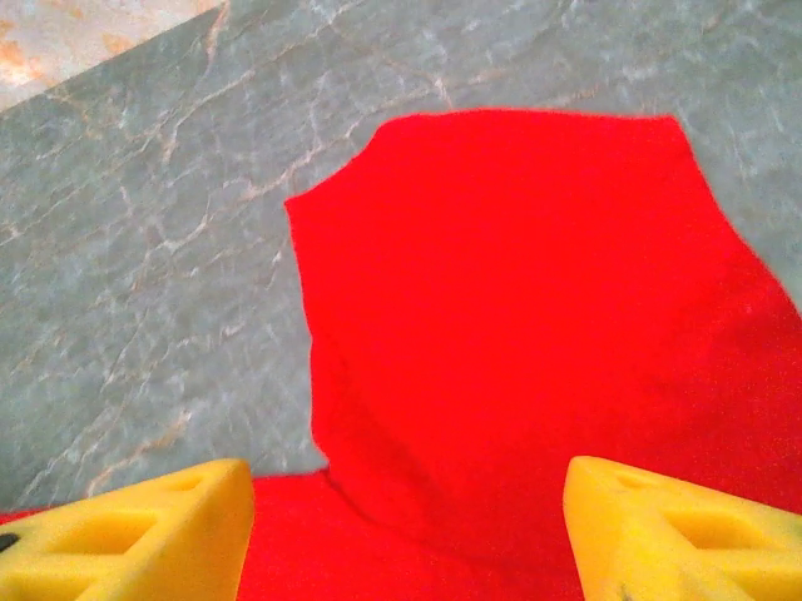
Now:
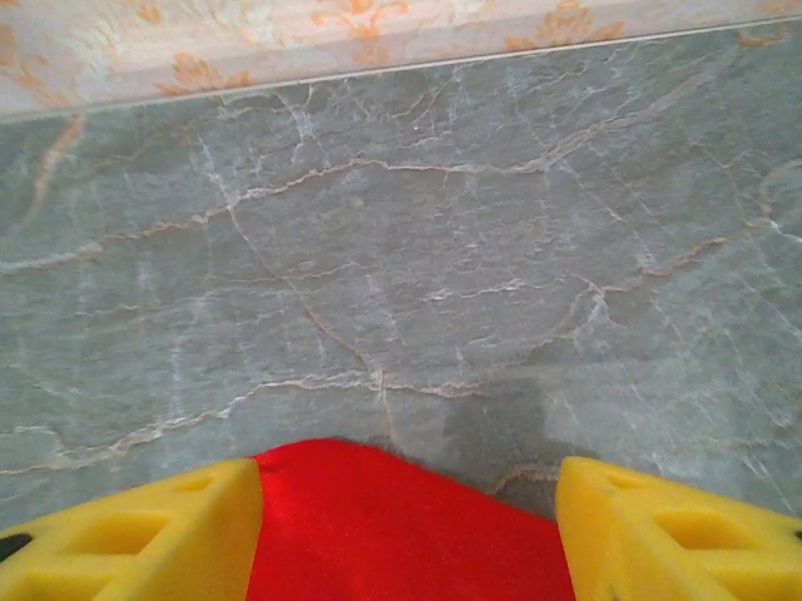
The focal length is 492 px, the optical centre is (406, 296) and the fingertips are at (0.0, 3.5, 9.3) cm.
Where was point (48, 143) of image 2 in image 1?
[210, 25]
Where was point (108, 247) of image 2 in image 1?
[258, 70]
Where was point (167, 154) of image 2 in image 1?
[284, 5]
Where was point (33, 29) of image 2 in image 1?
out of view
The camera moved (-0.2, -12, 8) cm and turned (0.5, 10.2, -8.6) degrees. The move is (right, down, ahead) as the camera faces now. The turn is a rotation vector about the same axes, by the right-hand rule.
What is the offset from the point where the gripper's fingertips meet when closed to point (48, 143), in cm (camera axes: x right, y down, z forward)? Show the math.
In image 1: (210, 25)
Lens distortion: small
Corrected for the turn = (210, 25) rotated by (-0.5, -10.2, 8.6) degrees = (149, -27)
Disparity in y = -27 - 143 = -170 px
Pixels from centre = -27 - 296 = -323 px
Depth = (focal length * move down - pixels from centre * move ahead) / disparity = (492 * (-12) - (-323) * 8) / (-170) = (-5904 - (-2584)) / (-170) = -3320 / (-170) = 19.5 cm
Right of the camera ≈ -14.4 cm
Down from the camera ≈ -6.2 cm
From the fingertips = (right, down, depth) - fingertips = (-14.4, -6.2, 19.5) - (0.0, 3.5, 9.3) = (-14.4, -9.7, 10.2) cm
Would the fingertips close on that exact spot? no
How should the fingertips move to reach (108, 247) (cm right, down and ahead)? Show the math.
In image 1: (258, 70)
Lens distortion: small
Corrected for the turn = (258, 70) rotated by (-0.5, -10.2, 8.6) degrees = (196, 33)
Disparity in y = 33 - 247 = -214 px
Pixels from centre = 33 - 296 = -263 px
Depth = (focal length * move down - pixels from centre * move ahead) / disparity = (492 * (-12) - (-263) * 8) / (-214) = (-5904 - (-2104)) / (-214) = -3800 / (-214) = 17.8 cm
Right of the camera = (x - centre x) * depth / focal length = (108 - 406) * 17.8 / 492 = -10.8 cm
Down from the camera = (y - centre y) * depth / focal length = (247 - 296) * 17.8 / 492 = -1.8 cm
From the fingertips = (right, down, depth) - fingertips = (-10.8, -1.8, 17.8) - (0.0, 3.5, 9.3) = (-10.8, -5.3, 8.5) cm
Would the fingertips close on that exact spot? no
